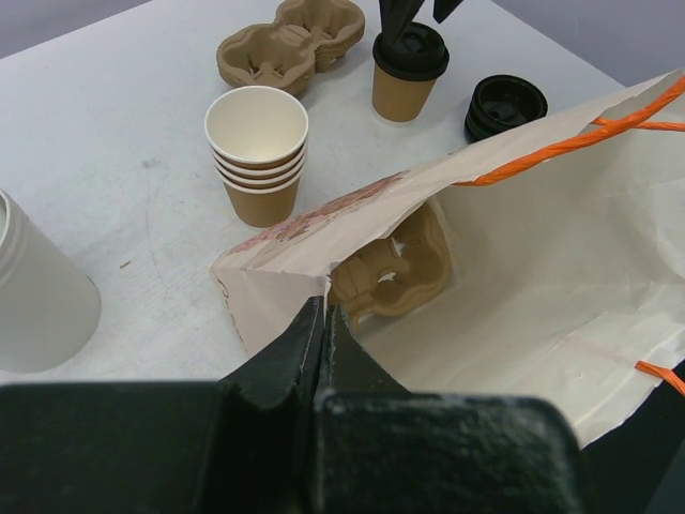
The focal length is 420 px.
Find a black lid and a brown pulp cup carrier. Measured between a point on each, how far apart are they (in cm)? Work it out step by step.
Black lid: pixel (505, 102), depth ≈ 52.3 cm
Brown pulp cup carrier: pixel (279, 54), depth ≈ 53.2 cm
Offset in the image plane ≈ 29.1 cm
Depth offset = 53.2 − 52.3 = 0.9 cm
Straight-line distance = √(offset in the image plane² + depth offset²) = √(29.1² + 0.9²) = 29.1 cm
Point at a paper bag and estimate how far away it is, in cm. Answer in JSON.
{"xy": [552, 273], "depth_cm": 28.1}
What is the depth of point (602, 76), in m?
0.635
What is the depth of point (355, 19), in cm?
55.5
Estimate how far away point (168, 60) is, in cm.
55.9
